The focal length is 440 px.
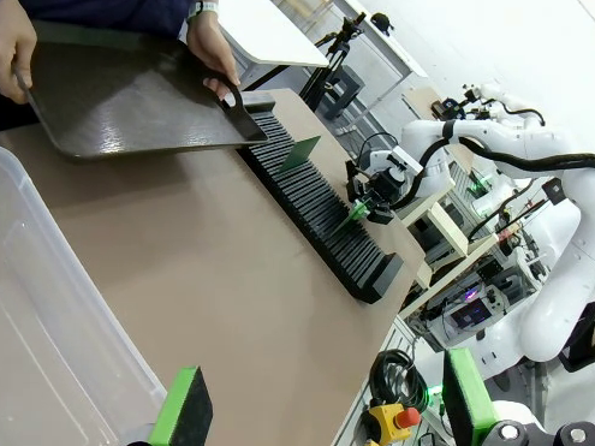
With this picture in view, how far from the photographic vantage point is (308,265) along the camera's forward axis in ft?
2.47

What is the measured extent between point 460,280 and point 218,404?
2556 mm

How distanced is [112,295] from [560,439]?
0.47 m

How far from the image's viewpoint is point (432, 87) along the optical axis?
3197mm

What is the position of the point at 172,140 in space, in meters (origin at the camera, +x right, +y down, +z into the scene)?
(-0.171, -0.114, 0.575)

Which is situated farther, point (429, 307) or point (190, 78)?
point (429, 307)

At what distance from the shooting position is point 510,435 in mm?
86

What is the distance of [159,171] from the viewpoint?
63.3 centimetres

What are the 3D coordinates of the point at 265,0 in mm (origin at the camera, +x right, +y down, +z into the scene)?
(-137, -910, 1624)

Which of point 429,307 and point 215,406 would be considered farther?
point 429,307

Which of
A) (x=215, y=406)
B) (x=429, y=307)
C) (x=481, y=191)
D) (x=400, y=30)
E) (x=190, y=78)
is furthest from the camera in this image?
(x=400, y=30)

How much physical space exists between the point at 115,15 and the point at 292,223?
0.48 metres

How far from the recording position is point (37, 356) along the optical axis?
35.6 cm

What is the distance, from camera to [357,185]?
3.100 feet

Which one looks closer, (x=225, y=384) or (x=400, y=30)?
(x=225, y=384)

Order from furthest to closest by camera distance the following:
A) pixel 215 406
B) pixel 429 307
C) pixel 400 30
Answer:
pixel 400 30 > pixel 429 307 > pixel 215 406

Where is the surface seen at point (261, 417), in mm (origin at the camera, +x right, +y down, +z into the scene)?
(-46, 238, 498)

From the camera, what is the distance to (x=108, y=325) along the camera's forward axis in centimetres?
33.0

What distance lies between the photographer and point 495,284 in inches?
105.76

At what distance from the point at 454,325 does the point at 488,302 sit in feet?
0.94

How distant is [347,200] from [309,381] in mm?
487

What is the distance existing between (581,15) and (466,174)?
5.597 feet

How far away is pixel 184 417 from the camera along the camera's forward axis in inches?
4.35
